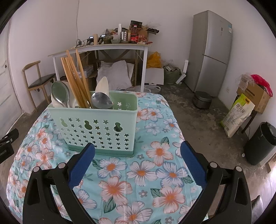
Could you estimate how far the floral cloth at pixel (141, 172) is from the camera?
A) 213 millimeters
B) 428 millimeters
A) 213 millimeters
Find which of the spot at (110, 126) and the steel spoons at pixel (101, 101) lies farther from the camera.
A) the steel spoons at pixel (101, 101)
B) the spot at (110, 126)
B) the spot at (110, 126)
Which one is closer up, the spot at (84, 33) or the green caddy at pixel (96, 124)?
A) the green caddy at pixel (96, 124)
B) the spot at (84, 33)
A) the green caddy at pixel (96, 124)
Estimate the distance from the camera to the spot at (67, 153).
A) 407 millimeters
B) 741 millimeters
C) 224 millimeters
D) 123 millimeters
C) 224 millimeters
